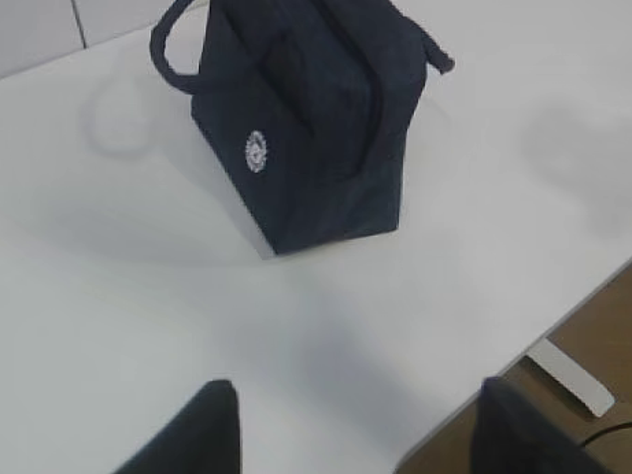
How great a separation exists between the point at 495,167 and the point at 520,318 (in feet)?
0.572

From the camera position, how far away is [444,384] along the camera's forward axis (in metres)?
0.510

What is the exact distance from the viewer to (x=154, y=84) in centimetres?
71.4

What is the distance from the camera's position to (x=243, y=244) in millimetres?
586

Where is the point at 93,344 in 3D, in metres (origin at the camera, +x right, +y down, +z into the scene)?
(-0.168, 0.082, 0.520)

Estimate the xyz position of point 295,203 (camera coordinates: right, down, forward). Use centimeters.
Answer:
(-1.6, -2.7, 53.7)

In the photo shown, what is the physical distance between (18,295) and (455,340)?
0.349 metres

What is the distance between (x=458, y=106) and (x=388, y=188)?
0.698ft

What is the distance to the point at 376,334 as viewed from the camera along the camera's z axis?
534mm

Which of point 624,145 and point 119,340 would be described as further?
point 624,145

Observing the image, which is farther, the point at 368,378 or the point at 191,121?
the point at 191,121

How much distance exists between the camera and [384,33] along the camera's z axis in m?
0.473

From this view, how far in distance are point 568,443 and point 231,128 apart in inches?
20.35

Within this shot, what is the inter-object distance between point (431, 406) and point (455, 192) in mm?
224

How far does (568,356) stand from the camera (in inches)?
55.21

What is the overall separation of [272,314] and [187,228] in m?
0.117

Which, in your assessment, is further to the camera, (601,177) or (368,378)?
(601,177)

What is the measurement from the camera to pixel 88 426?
47.9 centimetres

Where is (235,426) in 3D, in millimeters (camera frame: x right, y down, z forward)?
(-13, 32, 113)

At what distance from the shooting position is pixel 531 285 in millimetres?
572

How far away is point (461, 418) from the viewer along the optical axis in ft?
1.726
